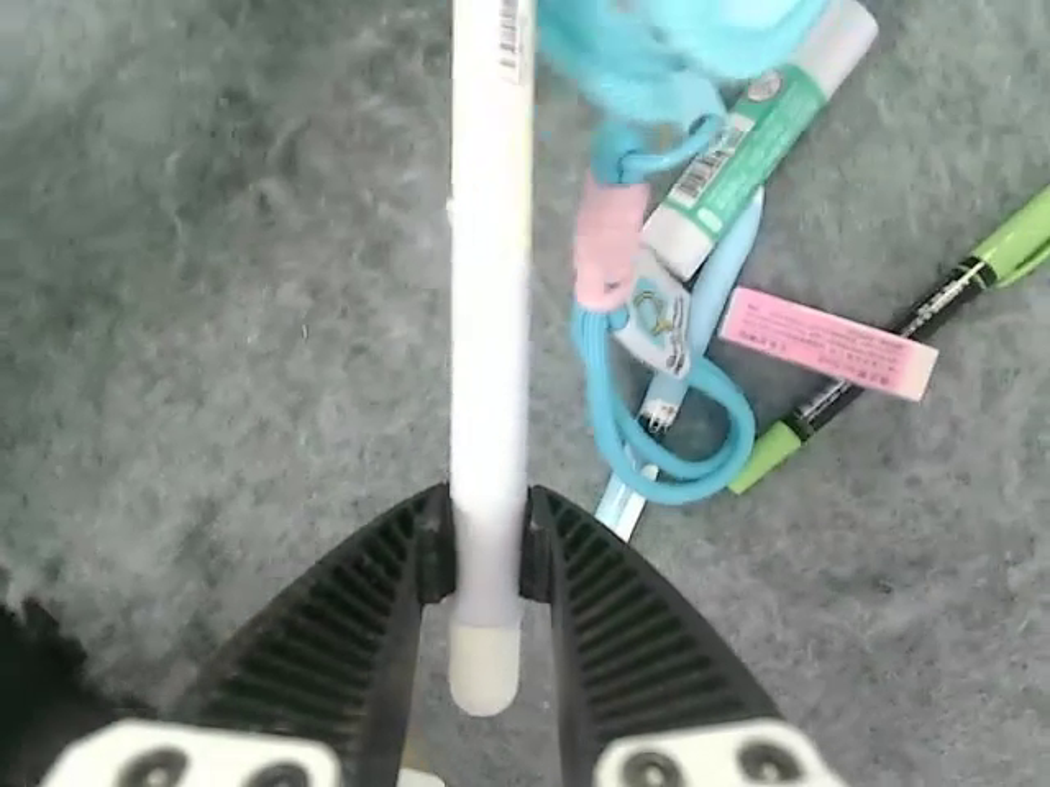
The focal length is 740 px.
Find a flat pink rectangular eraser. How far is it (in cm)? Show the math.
Position in the image: (829, 343)
Edge pixels: (727, 312), (929, 376)
Size in the image = √((929 - 727)² + (376 - 312)²) = 212 px
Actual size ≈ 5.9 cm
Depth = focal length · actual size / size in the image = 740 · 5.9 / 212 = 20.6 cm
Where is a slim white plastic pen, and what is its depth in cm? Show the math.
Position in the image: (489, 295)
Edge pixels: (449, 357), (526, 358)
Size in the image = √((526 - 449)² + (358 - 357)²) = 77 px
Actual size ≈ 1.3 cm
Depth = focal length · actual size / size in the image = 740 · 1.3 / 77 = 12.5 cm
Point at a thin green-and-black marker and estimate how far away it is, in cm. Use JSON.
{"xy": [985, 264], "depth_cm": 22.3}
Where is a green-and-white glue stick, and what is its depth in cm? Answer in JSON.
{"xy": [755, 133], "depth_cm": 20.1}
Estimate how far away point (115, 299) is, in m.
0.210
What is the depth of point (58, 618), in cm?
22.9
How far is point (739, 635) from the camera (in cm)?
24.8
